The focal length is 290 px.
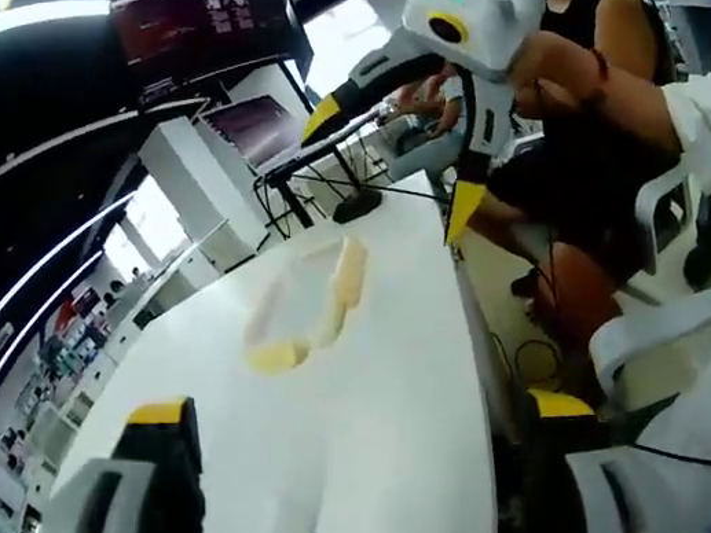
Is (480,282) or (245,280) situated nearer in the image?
(245,280)

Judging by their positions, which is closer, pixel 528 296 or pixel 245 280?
pixel 245 280

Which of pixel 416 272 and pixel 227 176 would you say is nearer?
pixel 416 272

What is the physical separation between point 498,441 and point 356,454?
8.6 centimetres

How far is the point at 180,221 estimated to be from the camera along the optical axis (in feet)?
12.949

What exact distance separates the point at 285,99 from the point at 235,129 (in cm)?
370.7

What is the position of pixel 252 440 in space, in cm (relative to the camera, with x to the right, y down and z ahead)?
(-8.8, 14.9, 20.5)

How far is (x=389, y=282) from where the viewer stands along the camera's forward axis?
0.288 m

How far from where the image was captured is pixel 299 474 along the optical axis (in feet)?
0.517

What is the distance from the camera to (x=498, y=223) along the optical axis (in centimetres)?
76.1

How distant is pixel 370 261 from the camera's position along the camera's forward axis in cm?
34.6

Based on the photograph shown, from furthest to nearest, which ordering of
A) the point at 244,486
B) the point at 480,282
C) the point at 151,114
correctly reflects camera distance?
1. the point at 151,114
2. the point at 480,282
3. the point at 244,486

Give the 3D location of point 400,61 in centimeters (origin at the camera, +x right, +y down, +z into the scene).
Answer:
(3.3, -15.0, 17.1)

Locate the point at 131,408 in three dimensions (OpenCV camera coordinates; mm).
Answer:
(-454, 290, 402)

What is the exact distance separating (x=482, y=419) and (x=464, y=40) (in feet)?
0.711

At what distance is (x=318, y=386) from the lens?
22.3cm

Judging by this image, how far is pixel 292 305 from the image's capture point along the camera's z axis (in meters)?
0.365

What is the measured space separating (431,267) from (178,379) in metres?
0.422

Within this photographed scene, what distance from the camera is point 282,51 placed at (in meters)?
0.728

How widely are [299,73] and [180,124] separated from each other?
3.488 metres

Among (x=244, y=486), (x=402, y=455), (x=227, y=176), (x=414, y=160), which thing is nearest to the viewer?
(x=402, y=455)

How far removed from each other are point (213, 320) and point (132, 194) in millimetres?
5297

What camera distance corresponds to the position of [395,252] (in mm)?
332
